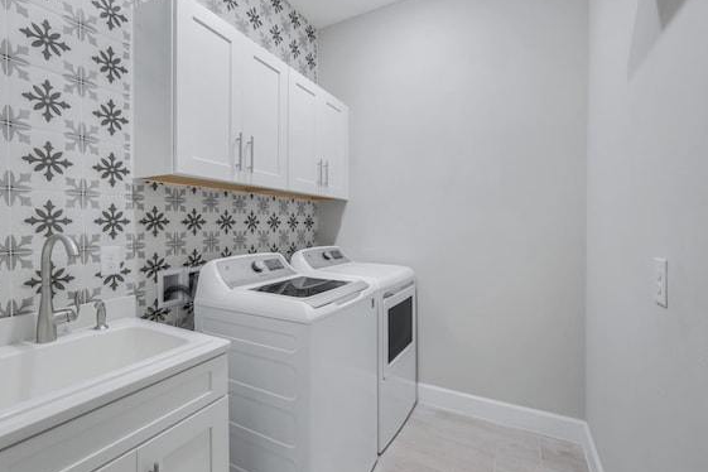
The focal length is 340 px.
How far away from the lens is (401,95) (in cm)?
247

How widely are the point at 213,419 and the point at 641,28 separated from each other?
183 cm

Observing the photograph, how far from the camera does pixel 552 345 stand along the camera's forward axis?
2.10m

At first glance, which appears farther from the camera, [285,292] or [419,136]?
[419,136]

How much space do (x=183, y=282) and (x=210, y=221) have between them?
0.35m

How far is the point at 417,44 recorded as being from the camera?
2.42 meters

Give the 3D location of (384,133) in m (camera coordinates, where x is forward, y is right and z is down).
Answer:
(2.53, 0.21, -0.75)

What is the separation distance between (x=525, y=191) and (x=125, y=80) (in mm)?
2162

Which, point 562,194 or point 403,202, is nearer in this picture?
point 562,194

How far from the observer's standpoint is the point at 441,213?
2358 mm

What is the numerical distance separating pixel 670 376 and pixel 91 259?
187cm

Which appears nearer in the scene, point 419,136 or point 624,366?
point 624,366

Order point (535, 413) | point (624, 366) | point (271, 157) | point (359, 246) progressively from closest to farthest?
point (624, 366), point (271, 157), point (535, 413), point (359, 246)

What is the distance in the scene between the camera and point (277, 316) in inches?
52.1

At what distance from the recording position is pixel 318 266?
222 cm

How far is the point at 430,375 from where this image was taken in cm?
242

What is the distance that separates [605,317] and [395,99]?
1.81 meters

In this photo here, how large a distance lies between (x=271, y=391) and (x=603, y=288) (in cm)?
151

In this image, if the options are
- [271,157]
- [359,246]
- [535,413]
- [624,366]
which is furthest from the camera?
[359,246]

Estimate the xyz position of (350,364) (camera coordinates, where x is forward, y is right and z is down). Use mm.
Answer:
(1539, -22, 569)

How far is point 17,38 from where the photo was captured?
3.45 ft

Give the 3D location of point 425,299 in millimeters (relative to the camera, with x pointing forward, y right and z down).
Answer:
(2415, 487, 438)

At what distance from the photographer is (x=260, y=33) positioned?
2.16 meters
